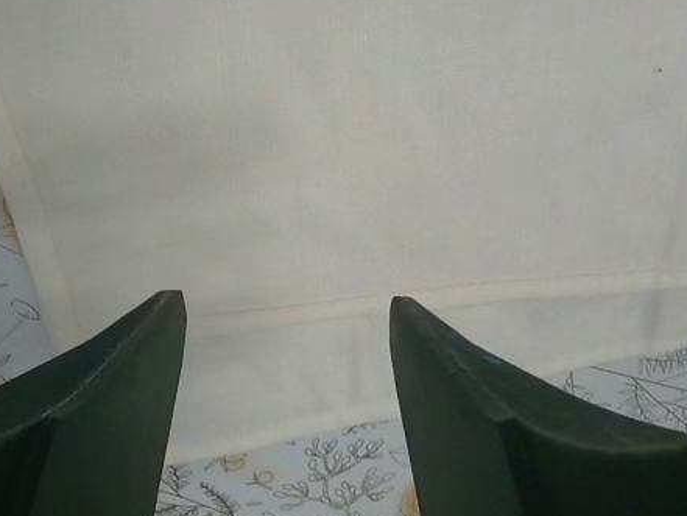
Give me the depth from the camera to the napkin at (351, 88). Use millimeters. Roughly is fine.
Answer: about 197 millimetres
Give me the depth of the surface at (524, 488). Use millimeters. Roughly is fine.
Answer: about 68 millimetres
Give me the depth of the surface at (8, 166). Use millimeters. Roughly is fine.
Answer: about 179 millimetres
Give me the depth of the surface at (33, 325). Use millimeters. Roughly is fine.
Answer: about 206 millimetres
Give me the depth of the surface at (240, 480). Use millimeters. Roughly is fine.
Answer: about 265 millimetres
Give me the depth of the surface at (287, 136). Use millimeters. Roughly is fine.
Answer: about 199 millimetres
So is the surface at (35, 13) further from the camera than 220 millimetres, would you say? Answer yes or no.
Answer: no
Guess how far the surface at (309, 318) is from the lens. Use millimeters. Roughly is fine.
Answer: about 234 millimetres
